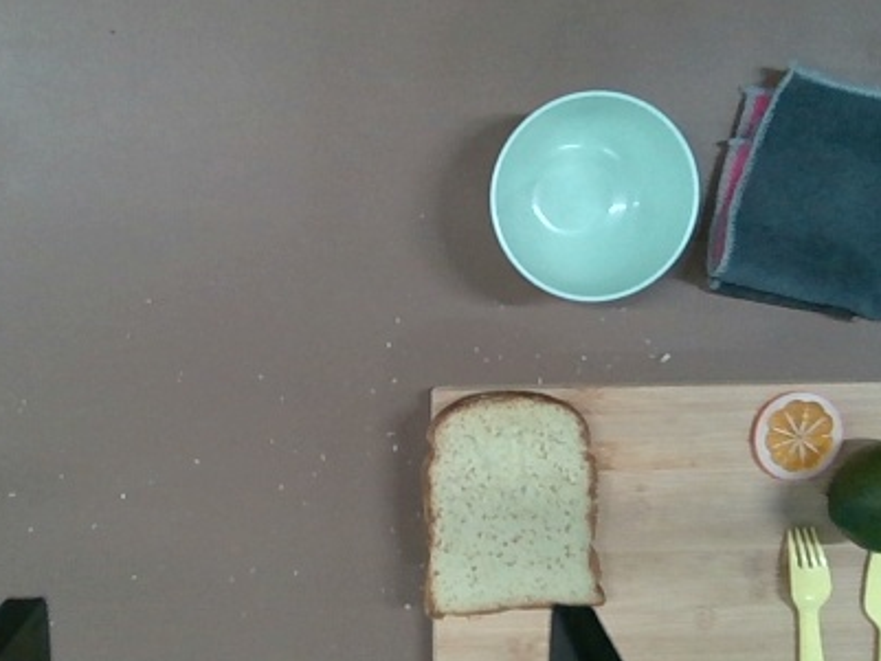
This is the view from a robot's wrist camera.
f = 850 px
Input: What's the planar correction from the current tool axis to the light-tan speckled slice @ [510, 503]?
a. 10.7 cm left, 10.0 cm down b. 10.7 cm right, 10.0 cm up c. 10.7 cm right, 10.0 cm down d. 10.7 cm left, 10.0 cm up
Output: c
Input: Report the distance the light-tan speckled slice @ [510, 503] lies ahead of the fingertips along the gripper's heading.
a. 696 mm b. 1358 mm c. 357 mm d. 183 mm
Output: c
